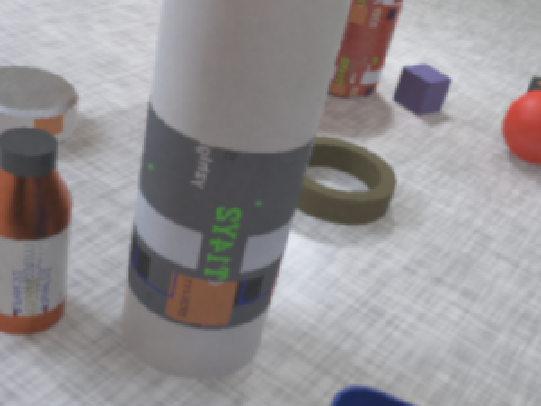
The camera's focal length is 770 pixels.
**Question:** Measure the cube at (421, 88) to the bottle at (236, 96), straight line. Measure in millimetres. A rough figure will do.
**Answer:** 508 millimetres

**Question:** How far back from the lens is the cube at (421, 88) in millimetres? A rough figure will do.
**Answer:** 823 millimetres

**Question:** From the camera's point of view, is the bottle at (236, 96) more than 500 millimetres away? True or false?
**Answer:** false

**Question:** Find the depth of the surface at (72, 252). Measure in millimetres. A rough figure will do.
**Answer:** 525 millimetres

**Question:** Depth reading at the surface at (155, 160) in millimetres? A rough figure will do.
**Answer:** 391 millimetres

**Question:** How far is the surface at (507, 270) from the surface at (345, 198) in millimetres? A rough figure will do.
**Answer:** 144 millimetres

